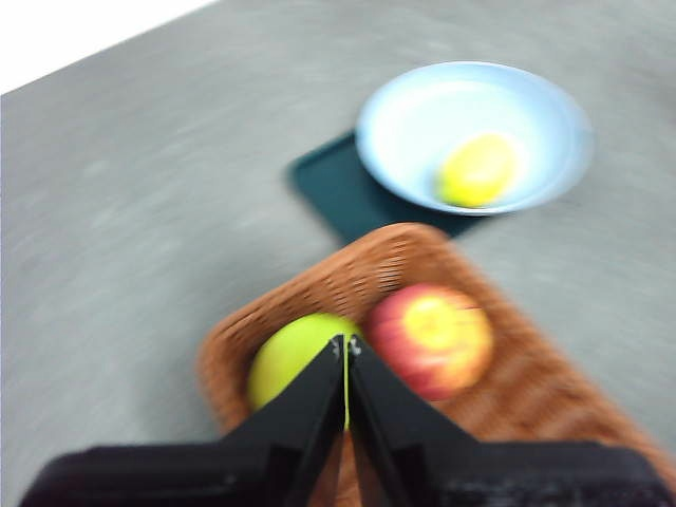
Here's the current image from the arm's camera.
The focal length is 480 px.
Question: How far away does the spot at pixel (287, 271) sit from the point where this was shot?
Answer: 42.5 cm

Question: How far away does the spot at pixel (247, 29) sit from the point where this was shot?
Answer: 64.4 cm

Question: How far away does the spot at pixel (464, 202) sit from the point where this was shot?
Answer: 42.0 cm

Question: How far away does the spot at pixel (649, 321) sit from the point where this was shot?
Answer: 37.5 cm

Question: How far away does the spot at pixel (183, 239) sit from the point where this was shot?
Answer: 45.6 cm

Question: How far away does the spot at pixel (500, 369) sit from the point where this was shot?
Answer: 33.0 cm

